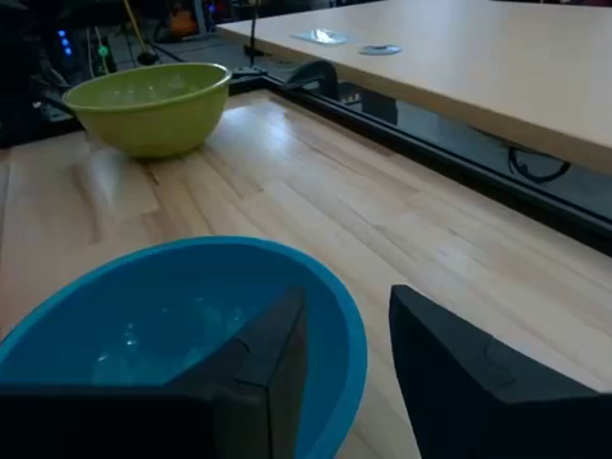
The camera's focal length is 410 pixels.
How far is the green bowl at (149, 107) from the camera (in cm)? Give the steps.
Real size ≈ 15.4 cm
Opposite edges: (81, 121), (223, 103)
Size in pixels = √((223 − 81)² + (121 − 103)²) = 143 px
Depth = focal length × real size ÷ size in pixels = 410 × 15.4 ÷ 143 = 44.2 cm
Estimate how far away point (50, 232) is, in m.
0.378
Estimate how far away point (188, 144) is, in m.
0.485
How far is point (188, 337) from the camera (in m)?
0.231
